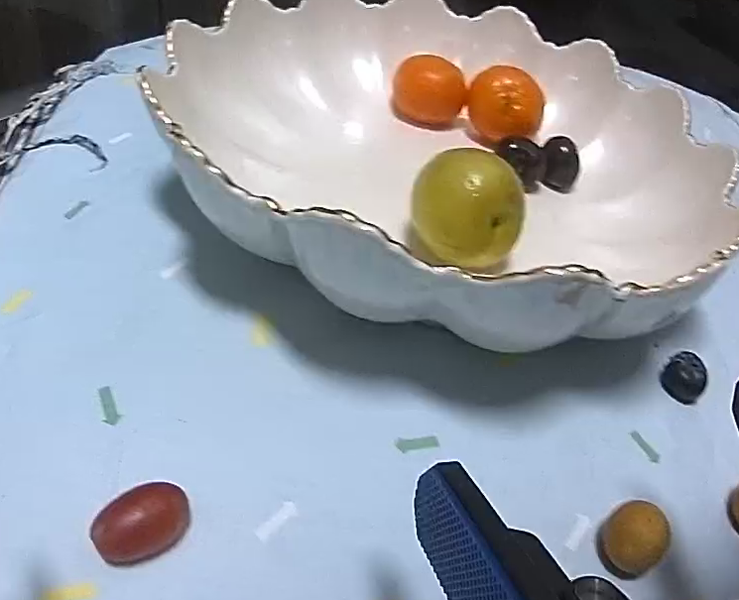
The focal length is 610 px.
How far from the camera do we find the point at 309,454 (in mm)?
188

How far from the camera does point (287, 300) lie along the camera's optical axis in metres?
0.237

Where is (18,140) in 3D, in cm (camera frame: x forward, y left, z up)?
(30.1, 19.8, 9.5)

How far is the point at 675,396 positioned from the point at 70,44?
1.715 feet

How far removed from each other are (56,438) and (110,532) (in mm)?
47

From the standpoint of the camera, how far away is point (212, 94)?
11.04 inches

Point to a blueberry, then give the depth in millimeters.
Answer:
(684, 374), 229 millimeters

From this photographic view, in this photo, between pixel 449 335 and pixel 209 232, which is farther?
pixel 209 232

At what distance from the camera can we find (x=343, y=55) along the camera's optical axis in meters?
0.353

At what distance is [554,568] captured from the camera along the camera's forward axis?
3.35 inches

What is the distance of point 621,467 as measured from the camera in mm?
203

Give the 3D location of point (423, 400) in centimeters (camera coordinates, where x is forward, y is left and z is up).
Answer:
(21.3, -2.0, -3.5)

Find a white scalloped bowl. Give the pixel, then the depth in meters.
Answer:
(277, 215), 0.178 meters

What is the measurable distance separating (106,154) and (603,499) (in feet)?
0.929

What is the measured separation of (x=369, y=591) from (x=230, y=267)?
14.2 cm

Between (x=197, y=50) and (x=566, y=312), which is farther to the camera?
(x=197, y=50)

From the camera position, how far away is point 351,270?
17.5 centimetres

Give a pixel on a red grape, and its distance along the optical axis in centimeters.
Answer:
(140, 522), 14.8 centimeters

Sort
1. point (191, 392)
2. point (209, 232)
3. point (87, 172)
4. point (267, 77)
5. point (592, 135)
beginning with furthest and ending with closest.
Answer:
1. point (592, 135)
2. point (267, 77)
3. point (87, 172)
4. point (209, 232)
5. point (191, 392)

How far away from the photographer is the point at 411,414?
208 millimetres
